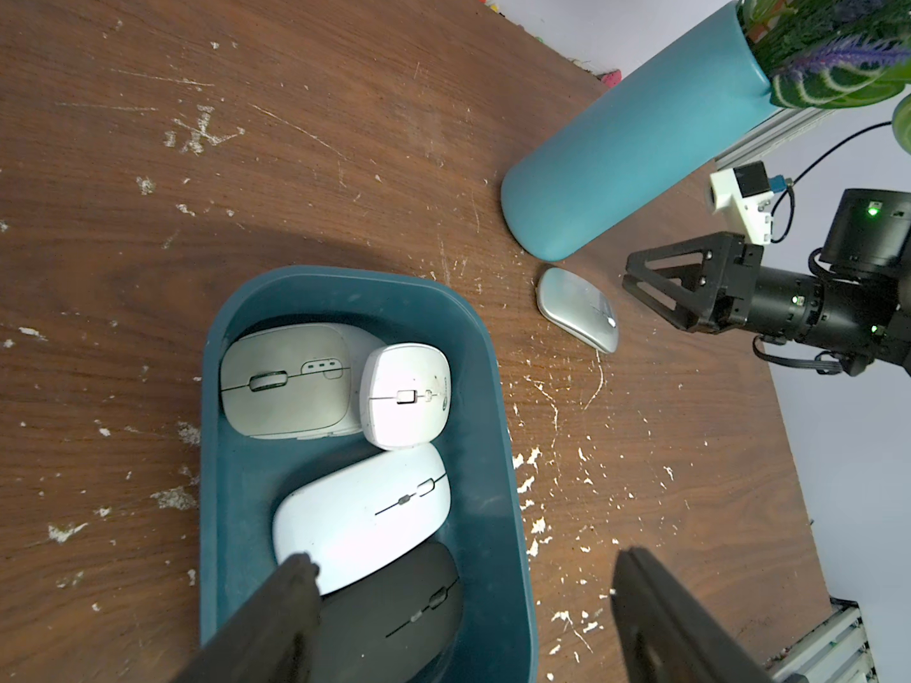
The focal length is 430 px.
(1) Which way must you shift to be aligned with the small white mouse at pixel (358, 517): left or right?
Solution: left
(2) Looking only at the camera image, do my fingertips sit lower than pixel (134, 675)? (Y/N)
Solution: N
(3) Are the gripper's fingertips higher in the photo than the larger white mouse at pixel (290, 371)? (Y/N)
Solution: N
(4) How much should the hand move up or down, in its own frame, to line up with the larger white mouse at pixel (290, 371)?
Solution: 0.035 m down
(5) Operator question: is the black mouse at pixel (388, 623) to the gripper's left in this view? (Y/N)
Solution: Y
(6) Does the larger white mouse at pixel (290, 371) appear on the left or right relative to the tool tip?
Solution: left
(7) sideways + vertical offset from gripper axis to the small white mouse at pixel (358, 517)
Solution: 0.055 m left / 0.105 m down
